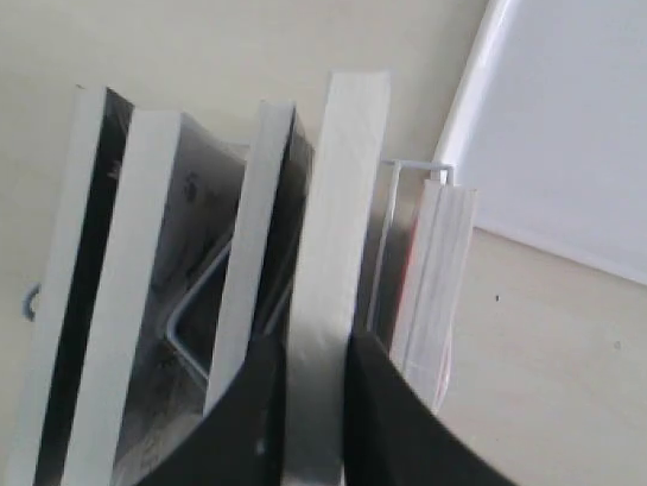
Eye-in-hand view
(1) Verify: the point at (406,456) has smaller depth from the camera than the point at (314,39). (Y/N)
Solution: Y
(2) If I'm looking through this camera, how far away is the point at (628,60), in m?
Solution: 0.385
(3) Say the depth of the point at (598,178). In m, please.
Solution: 0.384
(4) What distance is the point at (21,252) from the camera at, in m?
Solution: 0.426
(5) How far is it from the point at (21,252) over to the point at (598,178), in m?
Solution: 0.403
